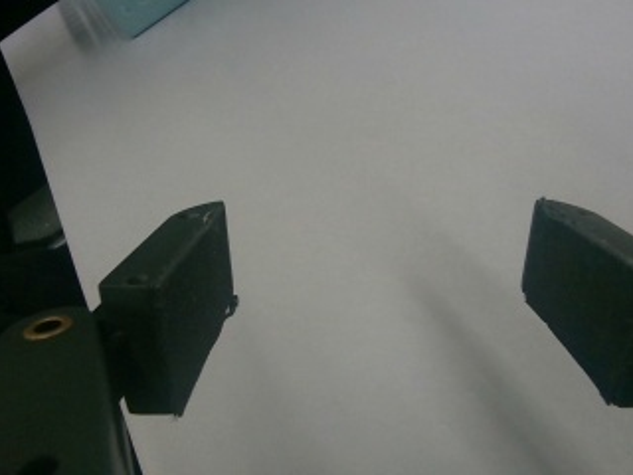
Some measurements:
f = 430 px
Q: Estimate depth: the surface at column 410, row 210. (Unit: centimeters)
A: Estimated at 19.0 cm.
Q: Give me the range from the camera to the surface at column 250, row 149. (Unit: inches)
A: Depth: 9.9 in.
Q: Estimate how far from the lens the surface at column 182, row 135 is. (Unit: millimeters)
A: It's about 282 mm away.
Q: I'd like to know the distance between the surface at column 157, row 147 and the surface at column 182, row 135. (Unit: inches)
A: Around 0.8 in.
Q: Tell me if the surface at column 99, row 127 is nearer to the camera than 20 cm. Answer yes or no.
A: No
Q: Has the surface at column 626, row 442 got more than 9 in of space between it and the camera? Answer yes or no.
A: No
